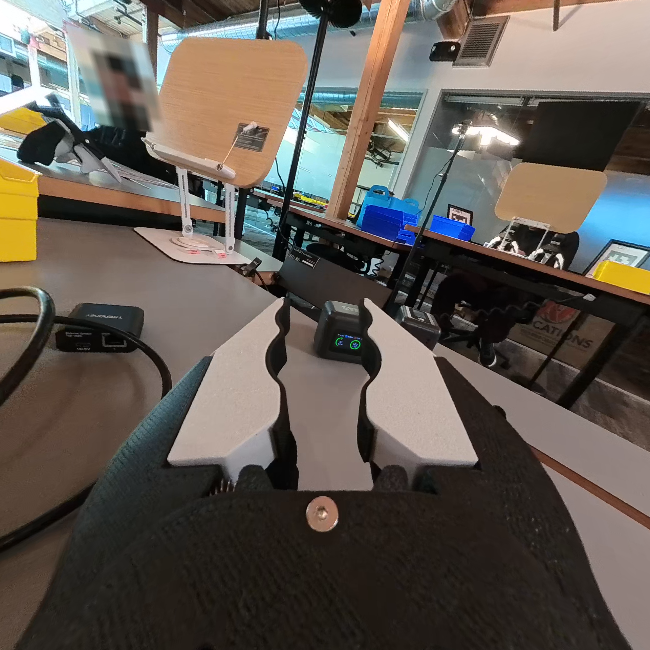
How much distance separates the camera from the spot at pixel 590,370?
(A) 1.42 meters
(B) 0.86 meters
(A)
What's the depth of the spot at pixel 578,93 in this frame?
(A) 1.26 meters
(B) 2.57 meters
(B)
Work out how far the spot at pixel 444,231 is from the camera's viewpoint.
(A) 1.77 meters
(B) 3.36 meters
(A)
Quick sanity check: the spot at pixel 156,24 more than 2 meters out from the camera?
(A) Yes
(B) No
(A)
Work out which of the spot at pixel 641,59 and the spot at pixel 582,207 is closer to the camera.
(A) the spot at pixel 641,59
(B) the spot at pixel 582,207
(B)
Find the distance between the spot at pixel 375,200 and the camera.
(A) 3.99 meters
(B) 7.78 meters
(C) 2.05 meters
(C)
